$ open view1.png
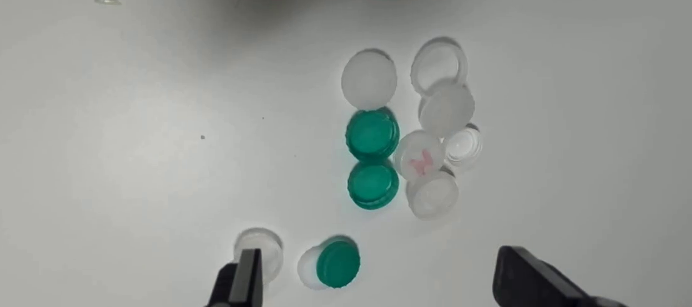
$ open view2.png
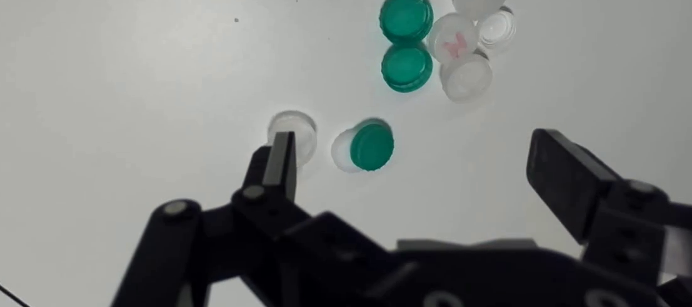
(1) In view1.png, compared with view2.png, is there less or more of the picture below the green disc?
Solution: Less
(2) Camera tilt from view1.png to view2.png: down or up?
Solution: Down
